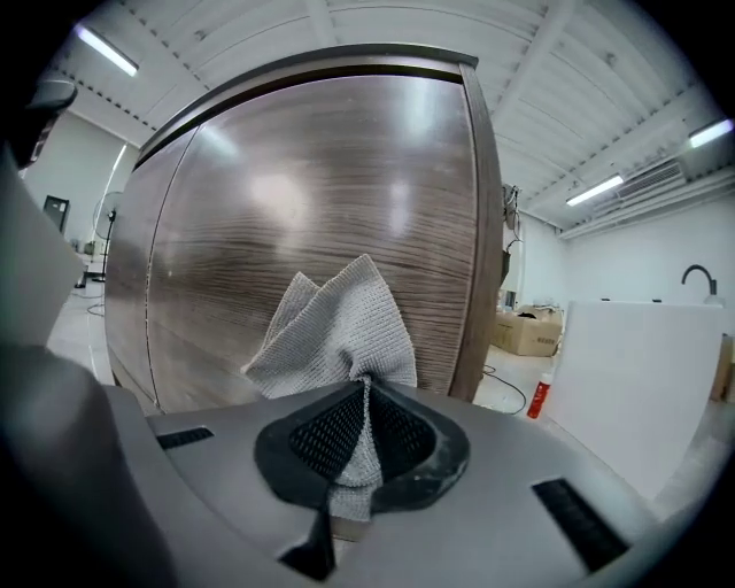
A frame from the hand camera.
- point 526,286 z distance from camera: 286 cm
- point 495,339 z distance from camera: 206 cm
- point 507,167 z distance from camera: 201 cm
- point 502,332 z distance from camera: 195 cm
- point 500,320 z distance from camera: 204 cm
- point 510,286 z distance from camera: 306 cm
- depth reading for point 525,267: 287 cm
